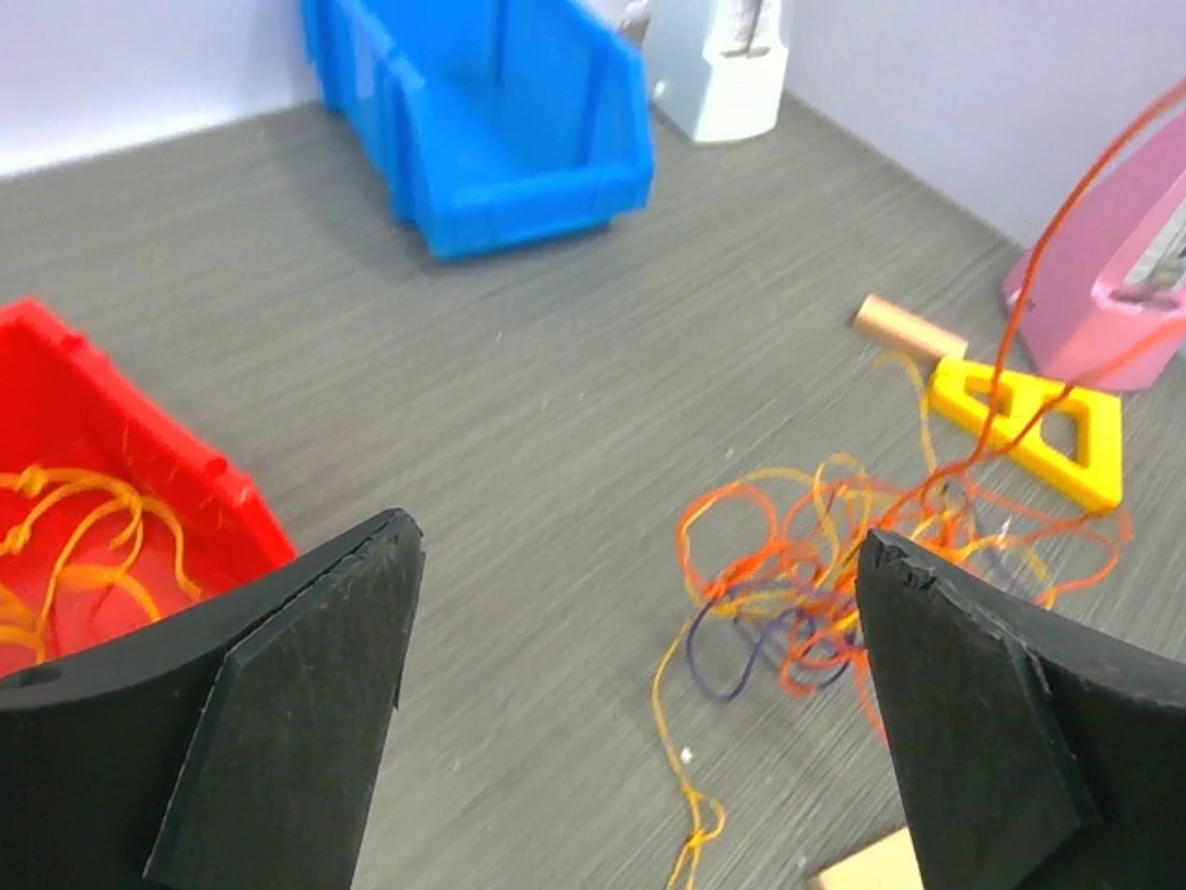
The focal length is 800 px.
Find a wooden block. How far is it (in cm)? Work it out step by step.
Position in the image: (886, 323)
Opposite edges: (858, 310), (955, 357)
Size in the image = √((955 − 858)² + (357 − 310)²) = 108 px
Real size ≈ 7.1 cm
Depth = focal length × real size / size in the image = 800 × 7.1 / 108 = 52.6 cm
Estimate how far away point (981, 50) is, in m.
0.663
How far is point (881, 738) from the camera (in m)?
0.368
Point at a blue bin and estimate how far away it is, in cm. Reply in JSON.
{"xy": [482, 88], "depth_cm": 63.5}
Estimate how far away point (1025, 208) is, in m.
0.691
